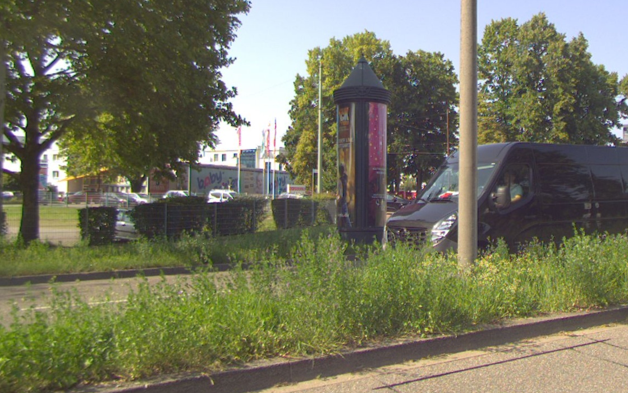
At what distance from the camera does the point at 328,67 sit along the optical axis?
7194 cm

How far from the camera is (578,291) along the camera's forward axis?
6142mm

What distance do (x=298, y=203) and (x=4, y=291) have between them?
811 inches

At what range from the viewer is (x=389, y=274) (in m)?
5.13

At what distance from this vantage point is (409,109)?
71901mm

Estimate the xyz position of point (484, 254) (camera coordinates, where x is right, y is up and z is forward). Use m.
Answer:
(2.26, -0.74, 7.10)

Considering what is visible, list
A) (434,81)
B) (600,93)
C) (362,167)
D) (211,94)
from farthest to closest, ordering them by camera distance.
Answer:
(434,81) → (600,93) → (211,94) → (362,167)

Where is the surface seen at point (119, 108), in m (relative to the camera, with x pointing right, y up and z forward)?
(-6.89, 3.05, 20.99)

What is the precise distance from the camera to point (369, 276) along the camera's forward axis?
19.2 ft

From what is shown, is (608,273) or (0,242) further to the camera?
(0,242)

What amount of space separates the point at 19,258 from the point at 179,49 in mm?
6397

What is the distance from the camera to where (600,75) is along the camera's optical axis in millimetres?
64405

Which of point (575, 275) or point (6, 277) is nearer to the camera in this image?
point (575, 275)

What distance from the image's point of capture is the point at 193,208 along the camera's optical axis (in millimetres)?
22456

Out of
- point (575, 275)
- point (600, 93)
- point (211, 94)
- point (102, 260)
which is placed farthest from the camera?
point (600, 93)

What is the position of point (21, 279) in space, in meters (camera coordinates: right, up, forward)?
(-5.16, -1.41, 10.76)

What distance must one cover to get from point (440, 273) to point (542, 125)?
215 ft

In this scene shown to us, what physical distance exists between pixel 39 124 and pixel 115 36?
49.2ft

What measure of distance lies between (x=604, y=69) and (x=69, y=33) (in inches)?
2652

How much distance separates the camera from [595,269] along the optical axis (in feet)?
21.2

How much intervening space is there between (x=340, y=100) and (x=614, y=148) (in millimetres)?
68196

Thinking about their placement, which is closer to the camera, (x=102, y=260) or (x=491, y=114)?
(x=102, y=260)

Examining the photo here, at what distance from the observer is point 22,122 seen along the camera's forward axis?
21.0 m
